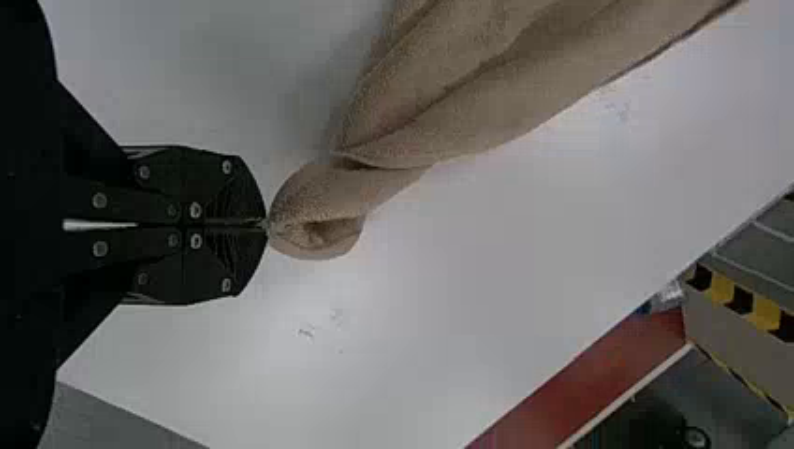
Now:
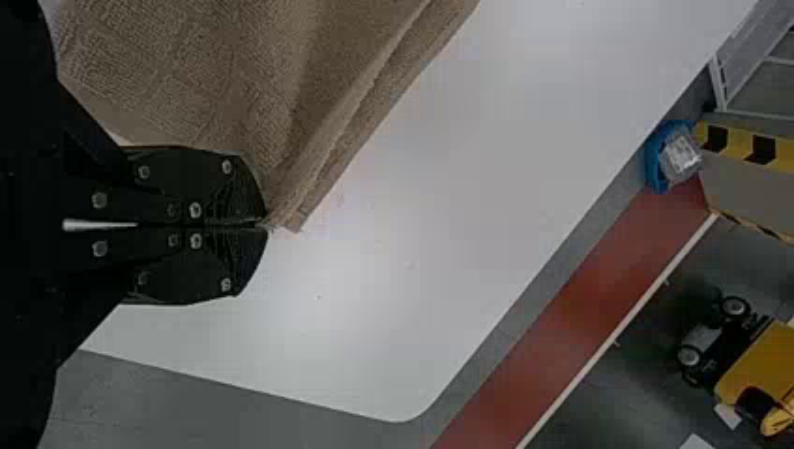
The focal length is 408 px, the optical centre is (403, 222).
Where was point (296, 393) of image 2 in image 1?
out of view
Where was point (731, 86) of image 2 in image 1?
hidden
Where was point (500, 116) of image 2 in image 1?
[508, 298]
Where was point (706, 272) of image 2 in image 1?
[673, 397]
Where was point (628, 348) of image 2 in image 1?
out of view
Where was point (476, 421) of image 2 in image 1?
out of view
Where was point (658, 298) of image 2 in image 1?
[622, 413]
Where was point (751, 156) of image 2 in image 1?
[731, 303]
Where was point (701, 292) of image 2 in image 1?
[665, 416]
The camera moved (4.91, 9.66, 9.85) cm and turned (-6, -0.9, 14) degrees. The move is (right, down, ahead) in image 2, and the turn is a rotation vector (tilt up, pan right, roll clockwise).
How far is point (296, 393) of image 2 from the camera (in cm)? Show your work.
In image 1: out of view, so can't triangulate
Depth ≈ 36.4 cm
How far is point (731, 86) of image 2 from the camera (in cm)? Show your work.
In image 1: hidden, so can't triangulate
Depth ≈ 186.8 cm
